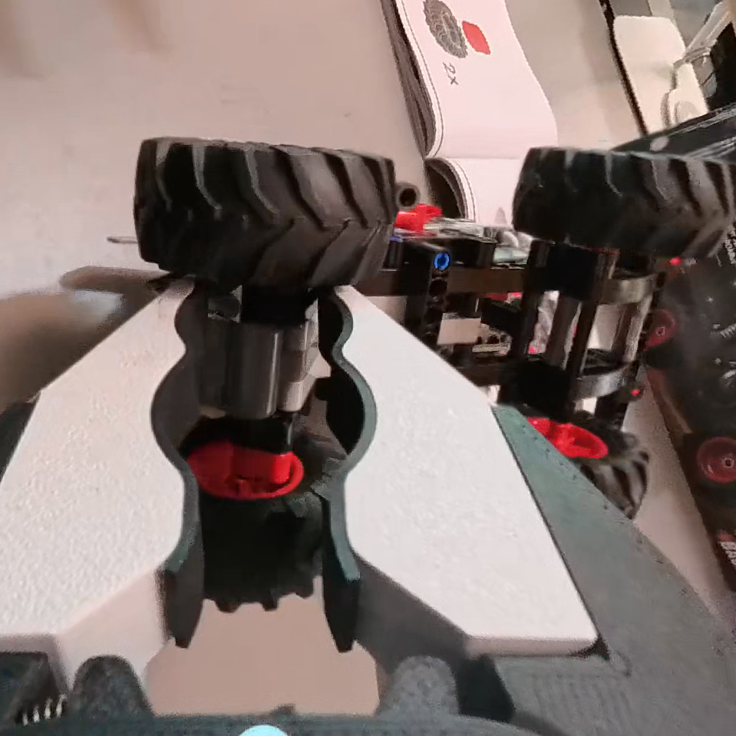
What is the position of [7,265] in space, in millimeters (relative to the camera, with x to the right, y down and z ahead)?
(-112, -32, 172)

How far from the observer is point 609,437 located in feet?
0.655

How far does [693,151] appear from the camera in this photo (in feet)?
1.442

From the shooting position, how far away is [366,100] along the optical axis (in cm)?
30.5

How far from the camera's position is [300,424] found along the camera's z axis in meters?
0.145

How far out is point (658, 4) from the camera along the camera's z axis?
636 mm

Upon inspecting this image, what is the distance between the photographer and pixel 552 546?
7.8 cm

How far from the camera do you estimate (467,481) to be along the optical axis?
0.278 ft

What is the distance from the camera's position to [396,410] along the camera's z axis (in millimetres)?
95

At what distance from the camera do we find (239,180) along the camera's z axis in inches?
4.27
